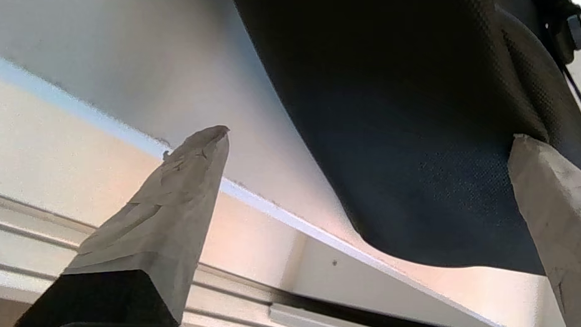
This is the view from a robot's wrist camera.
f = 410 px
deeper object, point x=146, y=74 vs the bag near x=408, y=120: point x=146, y=74
